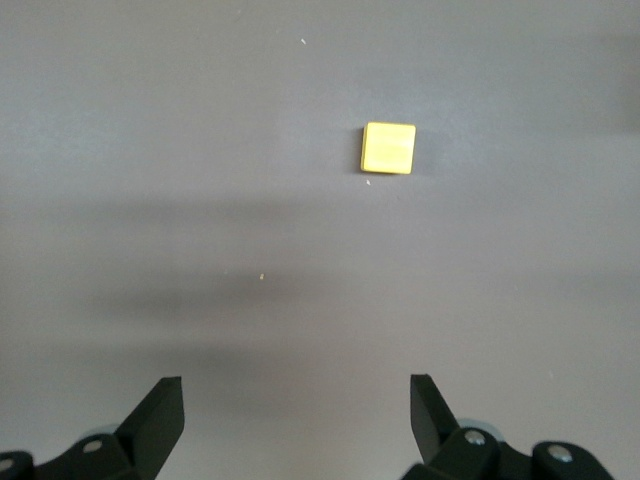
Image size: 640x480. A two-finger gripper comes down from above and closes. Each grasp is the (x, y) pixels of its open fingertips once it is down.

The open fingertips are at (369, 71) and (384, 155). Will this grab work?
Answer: No

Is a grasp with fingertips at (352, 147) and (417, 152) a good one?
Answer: Yes

